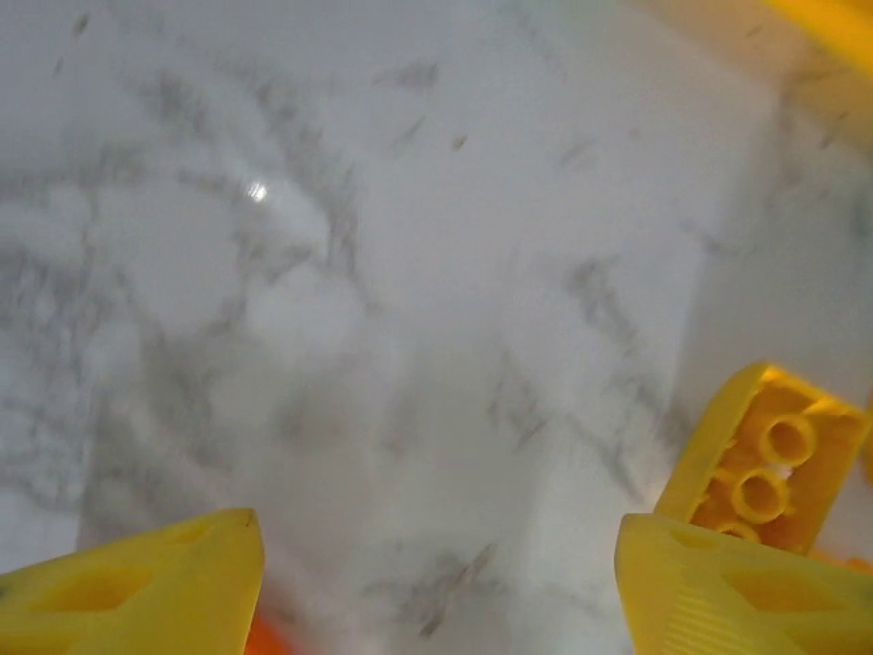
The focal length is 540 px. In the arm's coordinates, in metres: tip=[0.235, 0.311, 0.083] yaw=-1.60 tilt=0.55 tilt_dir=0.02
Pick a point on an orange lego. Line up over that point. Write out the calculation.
Orange lego: pixel (761, 470)
Where the gripper would land: (447, 478)
Error right in the image: about 0.083 m
Error up in the image: about 0.005 m
Image right, in the arm's axes = (cos(yaw), sin(yaw)) = (cos(-1.60), sin(-1.60)) = (-0.029, -1.000)
Image up, in the arm's axes = (-sin(yaw), cos(yaw)) = (1.000, -0.029)
Move = error right * image right + error up * image up = 0.083 * (-0.029, -1.000) + 0.005 * (1.000, -0.029) = (0.003, -0.083) m
Goal = tip + move = (0.235, 0.311) + (0.003, -0.083) = (0.238, 0.228) m
Length of the move = sqrt(0.003^2 + (-0.083)^2) = 0.083 m
Lined up before moving (within 0.02 m)? 0.083 >= 0.02, so no
